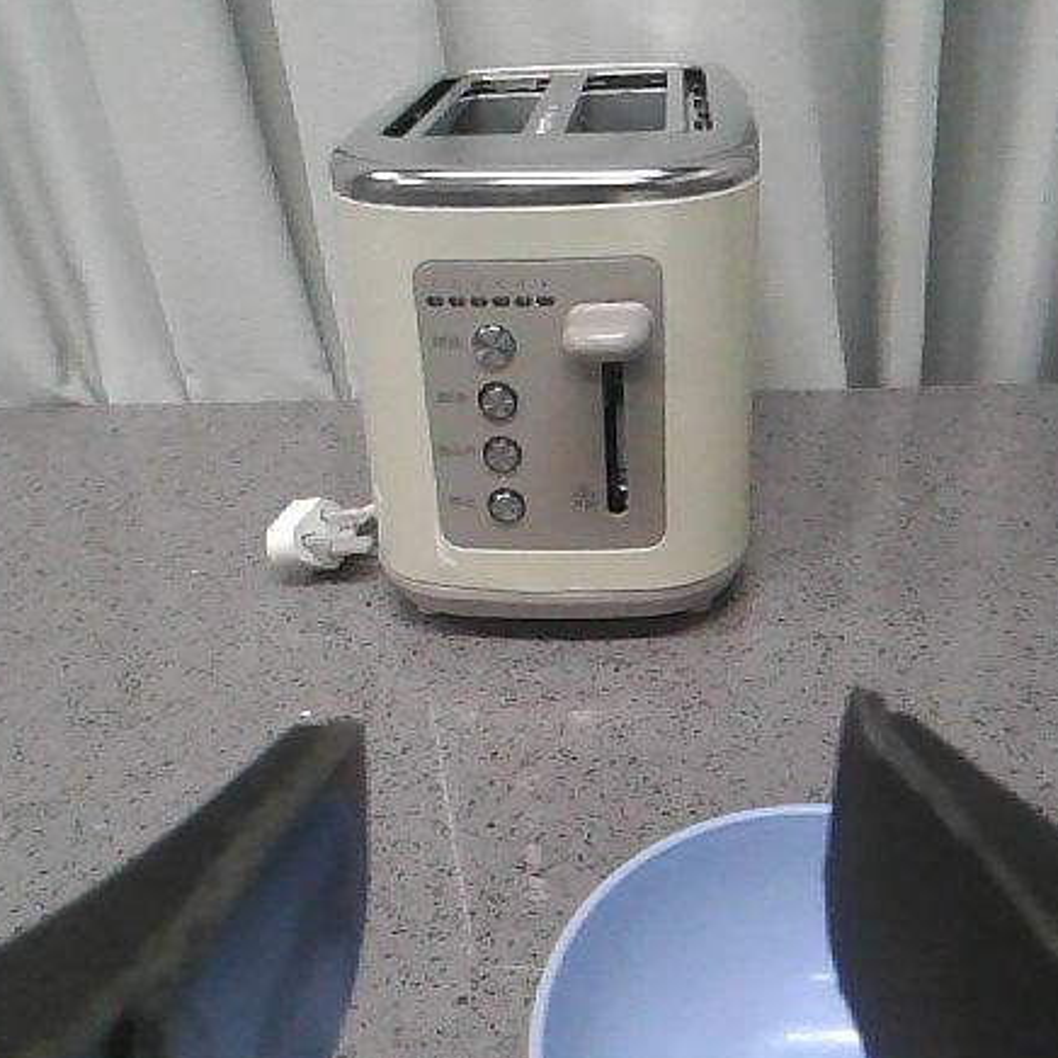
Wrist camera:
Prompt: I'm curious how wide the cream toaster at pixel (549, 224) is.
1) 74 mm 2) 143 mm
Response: 2) 143 mm

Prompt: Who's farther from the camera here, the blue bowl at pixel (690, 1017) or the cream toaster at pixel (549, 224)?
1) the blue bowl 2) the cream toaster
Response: 2) the cream toaster

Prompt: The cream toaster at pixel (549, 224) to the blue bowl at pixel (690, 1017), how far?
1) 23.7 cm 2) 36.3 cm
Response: 1) 23.7 cm

